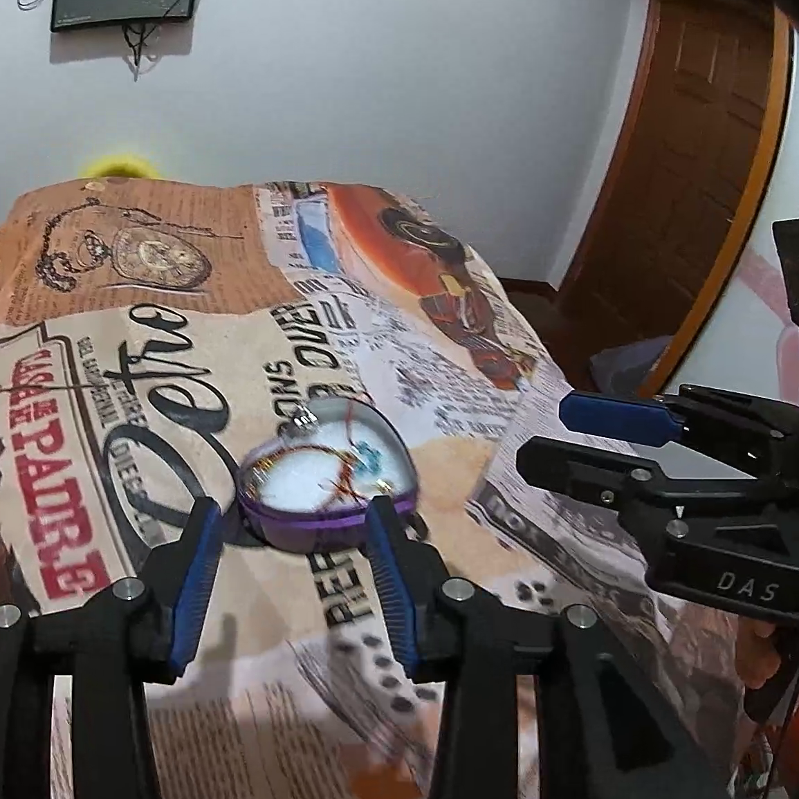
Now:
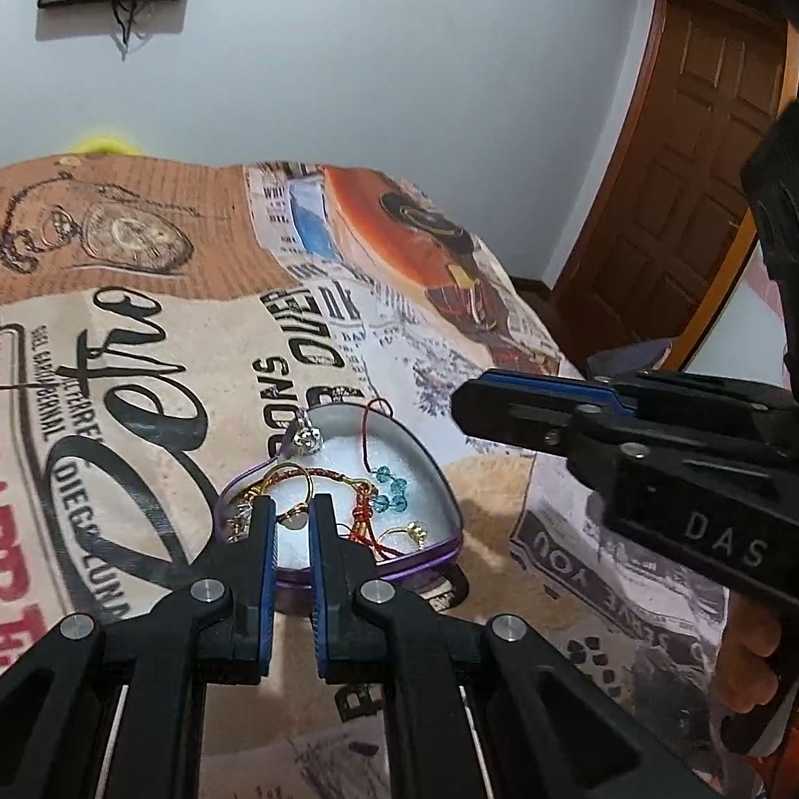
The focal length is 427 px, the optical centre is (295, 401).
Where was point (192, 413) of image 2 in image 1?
[218, 406]
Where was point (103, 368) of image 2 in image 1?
[143, 371]
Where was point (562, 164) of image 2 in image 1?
[563, 167]
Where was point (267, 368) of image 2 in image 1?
[276, 370]
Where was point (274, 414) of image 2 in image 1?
[281, 405]
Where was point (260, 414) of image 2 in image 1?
[270, 405]
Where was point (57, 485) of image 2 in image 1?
[113, 461]
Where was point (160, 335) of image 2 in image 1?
[187, 344]
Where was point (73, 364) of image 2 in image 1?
[117, 369]
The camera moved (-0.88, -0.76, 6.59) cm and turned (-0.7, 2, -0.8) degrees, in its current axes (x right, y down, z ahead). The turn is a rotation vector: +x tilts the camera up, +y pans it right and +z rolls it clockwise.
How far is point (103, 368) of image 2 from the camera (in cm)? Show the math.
In image 1: (143, 371)
Lens distortion: too large to triangulate
Depth by eye ≈ 25.1 cm
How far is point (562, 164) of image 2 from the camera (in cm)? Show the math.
In image 1: (563, 167)
Lens distortion: too large to triangulate
Depth by eye ≈ 144.1 cm
